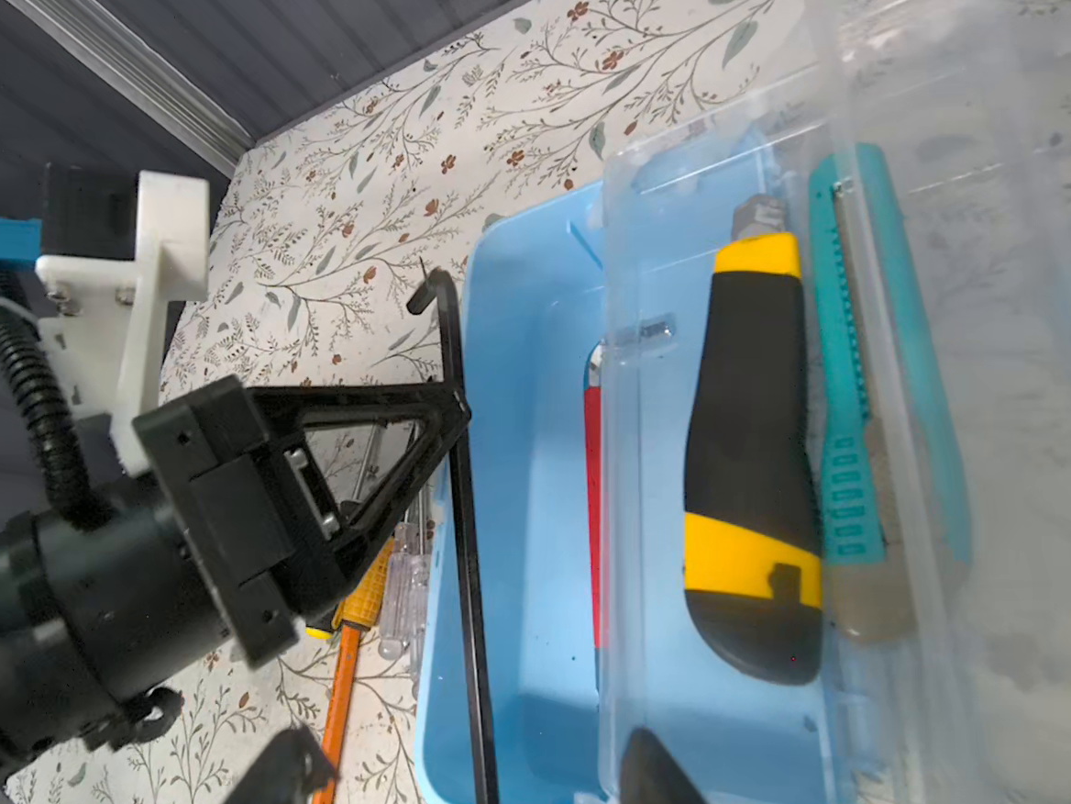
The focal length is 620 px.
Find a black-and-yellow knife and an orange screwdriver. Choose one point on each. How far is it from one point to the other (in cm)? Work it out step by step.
Black-and-yellow knife: at (749, 477), depth ≈ 19.1 cm
Orange screwdriver: at (358, 626), depth ≈ 37.0 cm
Gap in the image plane ≈ 18.2 cm
Depth gap = 37.0 - 19.1 = 17.9 cm
Distance = √(gap in the image plane² + depth gap²) = √(18.2² + 17.9²) = 25.5 cm
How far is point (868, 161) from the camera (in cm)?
21.5
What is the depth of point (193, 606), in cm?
16.7
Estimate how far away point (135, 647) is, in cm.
16.1
